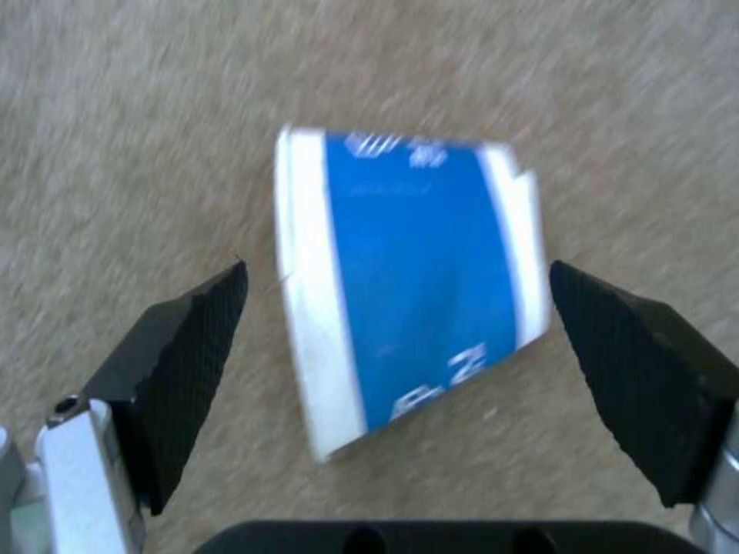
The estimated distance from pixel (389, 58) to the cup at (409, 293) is 10.6 cm.
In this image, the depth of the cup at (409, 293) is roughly 15.2 cm.
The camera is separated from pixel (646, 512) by 16.7 cm.
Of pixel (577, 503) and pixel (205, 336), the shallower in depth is pixel (205, 336).
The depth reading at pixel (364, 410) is 14.7 cm.
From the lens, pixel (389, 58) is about 20.0 cm away.
